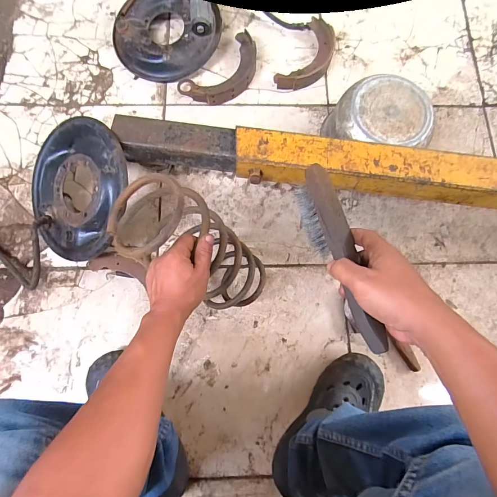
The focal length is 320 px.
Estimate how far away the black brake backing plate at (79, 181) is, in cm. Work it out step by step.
Opposite edges: (97, 120), (56, 254)
Real span across the line of sight ~ 27.9 cm
Apparent span = sqrt((97 - 56)**2 + (254 - 120)**2) = 140 px
Depth = focal length * real span / apparent span = 320 * 27.9 / 140 = 63.8 cm
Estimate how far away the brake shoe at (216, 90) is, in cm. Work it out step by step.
Opposite edges: (180, 94), (251, 36)
Real span across the line of sight ~ 22.7 cm
Apparent span = sqrt((251 - 180)**2 + (94 - 36)**2) = 92 px
Depth = focal length * real span / apparent span = 320 * 22.7 / 92 = 79.0 cm
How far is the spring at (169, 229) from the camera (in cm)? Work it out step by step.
Opposite edges: (116, 199), (264, 284)
Real span across the line of sight ~ 27.8 cm
Apparent span = sqrt((264 - 116)**2 + (284 - 199)**2) = 171 px
Depth = focal length * real span / apparent span = 320 * 27.8 / 171 = 52.0 cm
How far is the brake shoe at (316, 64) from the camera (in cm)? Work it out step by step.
Opposite edges: (323, 20), (278, 89)
Real span across the line of sight ~ 20.9 cm
Apparent span = sqrt((323 - 278)**2 + (89 - 20)**2) = 82 px
Depth = focal length * real span / apparent span = 320 * 20.9 / 82 = 81.6 cm
